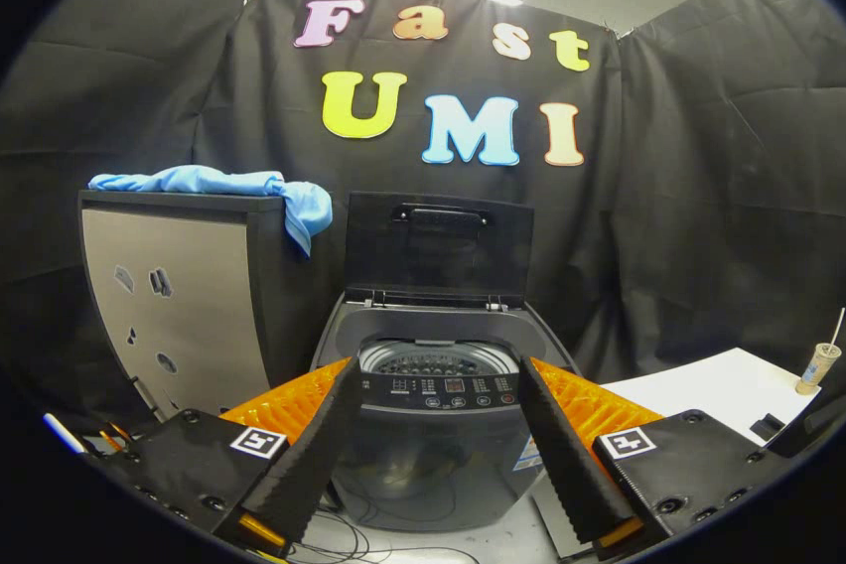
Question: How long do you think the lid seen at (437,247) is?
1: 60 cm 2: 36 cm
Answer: 2: 36 cm

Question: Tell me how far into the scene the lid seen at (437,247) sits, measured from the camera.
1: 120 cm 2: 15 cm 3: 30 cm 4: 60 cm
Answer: 4: 60 cm

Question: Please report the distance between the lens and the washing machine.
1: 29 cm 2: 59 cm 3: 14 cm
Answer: 2: 59 cm

